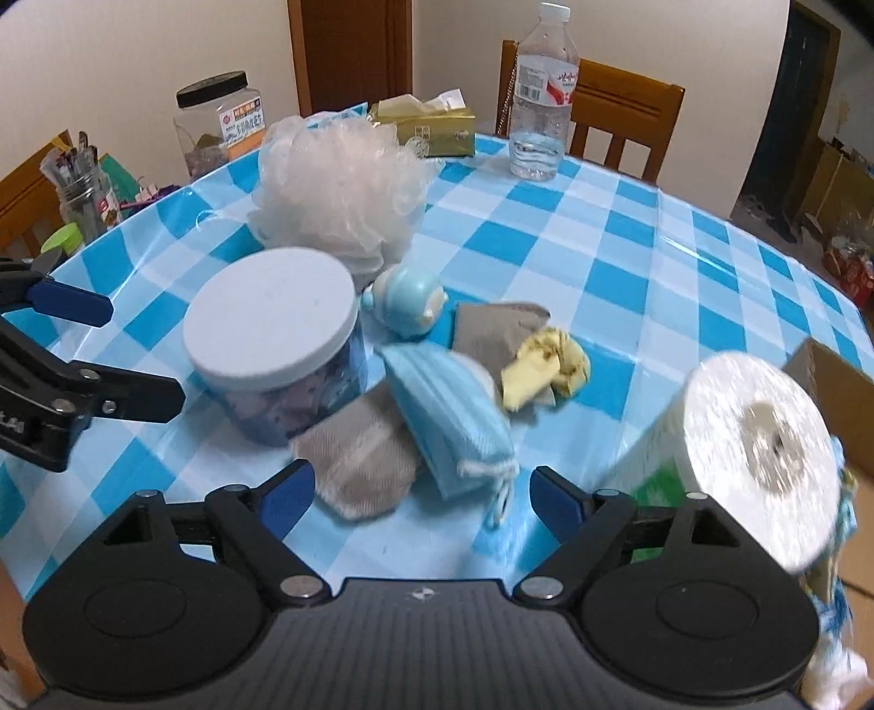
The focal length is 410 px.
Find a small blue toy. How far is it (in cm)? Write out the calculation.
Position in the image: (407, 301)
Edge pixels: (379, 276), (434, 324)
Apparent size = √((434 − 379)² + (324 − 276)²) = 73 px
Real size ≈ 4.8 cm
Depth = focal length × real size ÷ apparent size = 410 × 4.8 ÷ 73 = 27.0 cm
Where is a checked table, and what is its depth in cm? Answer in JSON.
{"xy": [627, 246], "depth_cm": 36.4}
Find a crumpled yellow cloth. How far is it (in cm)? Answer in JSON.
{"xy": [546, 366], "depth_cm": 22.6}
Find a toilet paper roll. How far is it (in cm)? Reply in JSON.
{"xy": [753, 443], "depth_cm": 11.8}
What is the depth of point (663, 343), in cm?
28.3
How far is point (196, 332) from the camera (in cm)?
19.1
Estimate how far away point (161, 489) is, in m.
0.209
